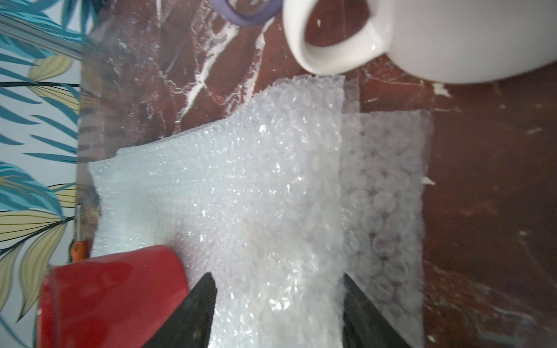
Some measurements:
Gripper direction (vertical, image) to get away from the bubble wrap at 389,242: down.
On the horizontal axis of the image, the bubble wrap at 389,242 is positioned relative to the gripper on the right.
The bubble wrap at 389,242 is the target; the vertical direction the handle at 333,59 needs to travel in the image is down.
